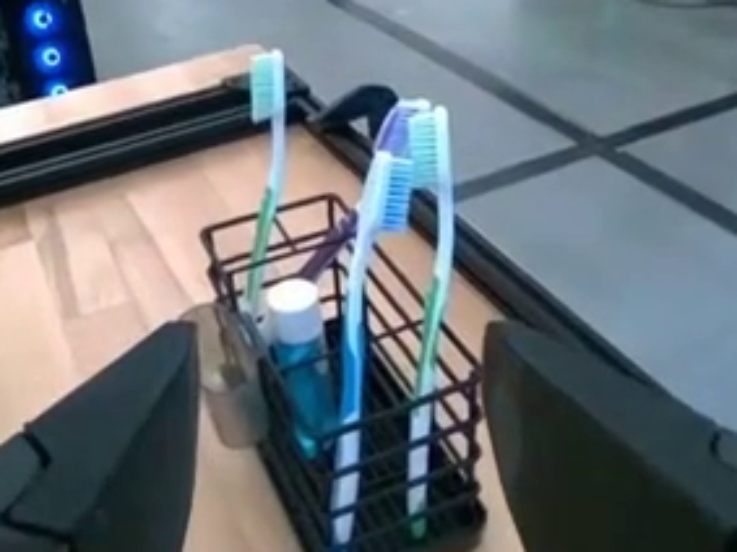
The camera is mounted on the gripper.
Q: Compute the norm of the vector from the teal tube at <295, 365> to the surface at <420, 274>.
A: 18 centimetres
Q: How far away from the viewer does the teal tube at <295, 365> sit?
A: 37 centimetres
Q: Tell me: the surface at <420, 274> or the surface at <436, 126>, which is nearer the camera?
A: the surface at <436, 126>
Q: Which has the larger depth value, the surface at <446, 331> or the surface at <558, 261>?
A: the surface at <558, 261>
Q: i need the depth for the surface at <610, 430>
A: 8 centimetres
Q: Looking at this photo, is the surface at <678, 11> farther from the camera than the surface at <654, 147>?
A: yes
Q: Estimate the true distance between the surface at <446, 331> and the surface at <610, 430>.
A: 39 centimetres
